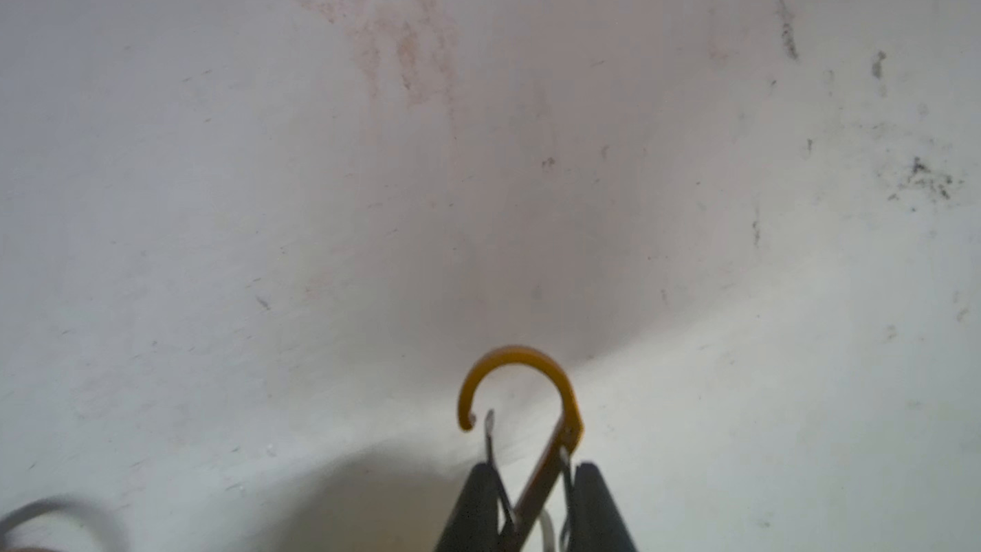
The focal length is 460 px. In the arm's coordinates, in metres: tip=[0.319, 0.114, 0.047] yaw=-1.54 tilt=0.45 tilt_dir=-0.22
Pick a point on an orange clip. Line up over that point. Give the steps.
Orange clip: pixel (517, 358)
Spot straight below the gripper: (519, 411)
Gap right in the image ≈ -0.001 m
Gap up in the image ≈ 0.014 m
Image right, in the arm's axes = (cos(yaw), sin(yaw)) = (cos(-1.54), sin(-1.54)) = (0.031, -1.000)
Image up, in the arm's axes = (-sin(yaw), cos(yaw)) = (1.000, 0.031)
Move = gap right × image right + gap up × image up = -0.001 × (0.031, -1.000) + 0.014 × (1.000, 0.031) = (0.014, 0.001) m
Target = tip + move = (0.319, 0.114) + (0.014, 0.001) = (0.333, 0.115) m
Distance to move = √(0.014² + 0.001²) = 0.014 m
Lined up before moving (within 0.02 m)? 0.014 < 0.02, so yes
